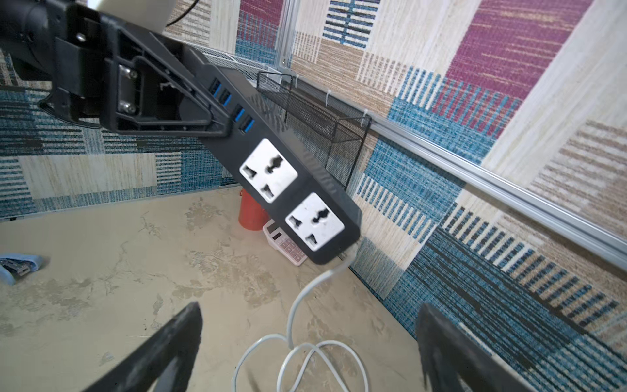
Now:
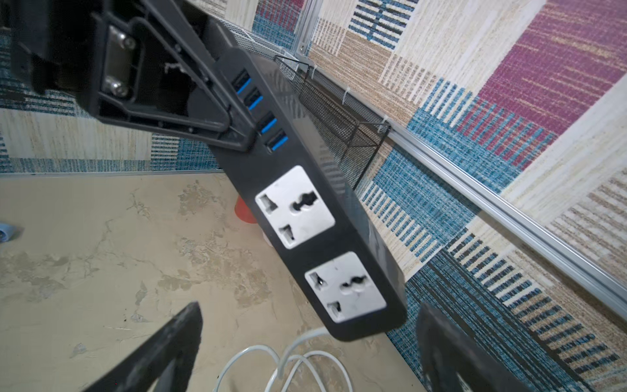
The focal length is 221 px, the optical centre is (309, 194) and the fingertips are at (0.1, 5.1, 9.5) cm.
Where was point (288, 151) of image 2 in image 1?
[256, 130]
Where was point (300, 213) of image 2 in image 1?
[273, 174]
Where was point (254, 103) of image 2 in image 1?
[226, 101]
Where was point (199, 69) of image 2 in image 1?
[184, 83]
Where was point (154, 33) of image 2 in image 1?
[150, 64]
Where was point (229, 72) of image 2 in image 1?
[205, 82]
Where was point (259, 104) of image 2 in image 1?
[230, 101]
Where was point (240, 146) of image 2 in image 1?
[222, 133]
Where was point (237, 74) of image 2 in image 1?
[211, 83]
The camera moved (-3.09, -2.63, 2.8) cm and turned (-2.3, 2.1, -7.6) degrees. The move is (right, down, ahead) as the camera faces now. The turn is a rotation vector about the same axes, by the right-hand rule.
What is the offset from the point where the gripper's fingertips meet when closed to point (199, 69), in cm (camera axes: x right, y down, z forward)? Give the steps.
Same point in image 1: (184, 83)
Lens distortion: small
With the camera's turn undone = (184, 83) rotated by (2.3, -2.1, 7.6) degrees = (187, 52)
Parallax in y = 52 - 69 = -17 px
Pixels from centre = 52 - 194 = -142 px
Depth = (focal length * move down - pixels from centre * move ahead) / parallax = (221 * (-2.63) - (-142) * 2.8) / (-17) = (-581.23 - (-397.6)) / (-17) = -183.63 / (-17) = 10.8 cm
Right of the camera ~ -5.4 cm
Down from the camera ~ -5.7 cm
Offset = (right, down, depth) - fingertips = (-5.4, -5.7, 10.8) - (0.1, 5.1, 9.5) = (-5.5, -10.8, 1.3) cm
Between the fingers? no
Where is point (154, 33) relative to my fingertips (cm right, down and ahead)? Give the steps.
Same point in image 1: (150, 64)
Lens distortion: small, but non-square pixels can throw off triangulation
Depth by eye ~ 11.4 cm
Right of the camera ~ -8.0 cm
Down from the camera ~ -7.7 cm
Offset = (right, down, depth) - fingertips = (-8.0, -7.7, 11.4) - (0.1, 5.1, 9.5) = (-8.1, -12.8, 1.9) cm
Between the fingers? no
